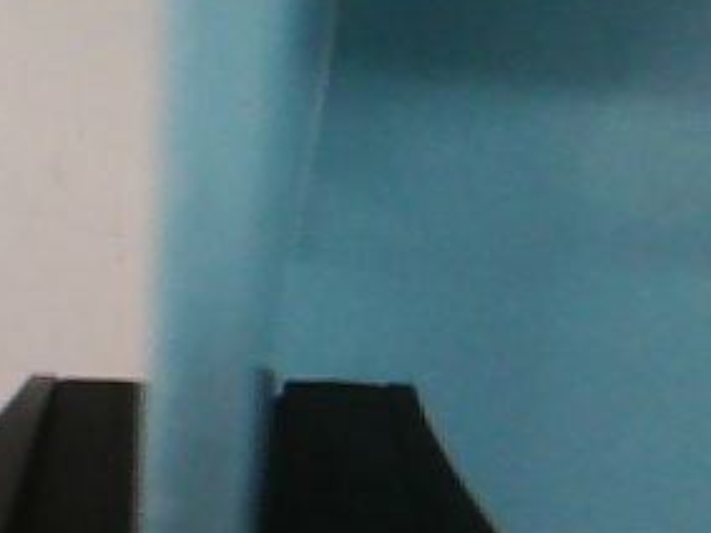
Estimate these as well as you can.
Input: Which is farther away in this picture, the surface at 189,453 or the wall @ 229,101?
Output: The wall @ 229,101 is further.
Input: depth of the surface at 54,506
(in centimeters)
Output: I'd say 9.1 cm.
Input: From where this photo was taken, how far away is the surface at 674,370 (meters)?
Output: I'd say 0.196 m.
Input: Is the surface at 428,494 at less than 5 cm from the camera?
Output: Nope.
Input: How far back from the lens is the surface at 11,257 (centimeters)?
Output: Roughly 20.2 cm.
